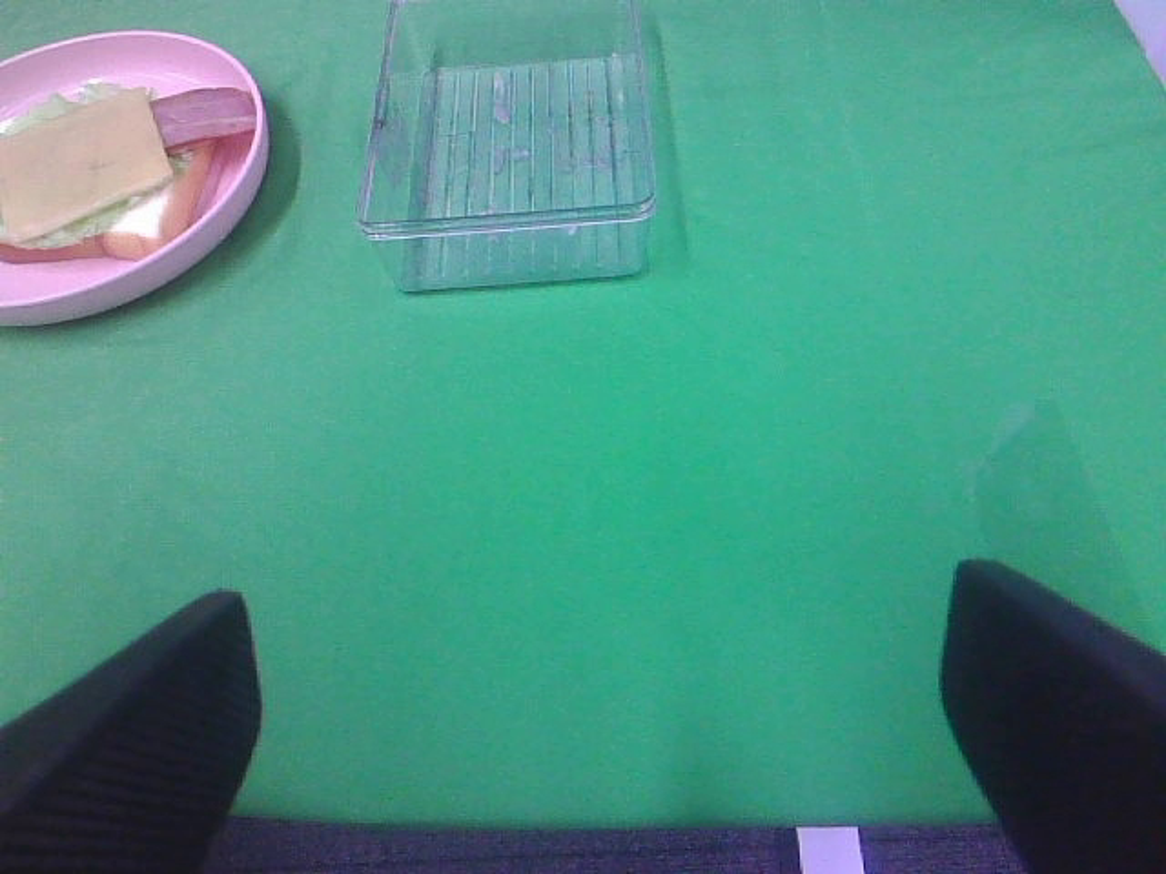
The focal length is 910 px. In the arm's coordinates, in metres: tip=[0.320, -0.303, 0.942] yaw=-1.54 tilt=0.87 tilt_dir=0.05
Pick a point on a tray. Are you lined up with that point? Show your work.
Tray: at (511, 255)
Where the gripper would land if lowered vertically: (584, 804)
Gap right in the image ≈ -0.032 m
Gap up in the image ≈ 0.233 m
Image right, in the arm's axes = (cos(yaw), sin(yaw)) = (cos(-1.54), sin(-1.54)) = (0.031, -1.000)
Image up, in the arm's axes = (-sin(yaw), cos(yaw)) = (1.000, 0.031)
Move = gap right × image right + gap up × image up = -0.032 × (0.031, -1.000) + 0.233 × (1.000, 0.031) = (0.232, 0.039) m
Goal = tip + move = (0.320, -0.303) + (0.232, 0.039) = (0.552, -0.264) m
Length of the move = √(0.232² + 0.039²) = 0.235 m
Lined up (within 0.02 m)? 0.235 ≥ 0.02, so no
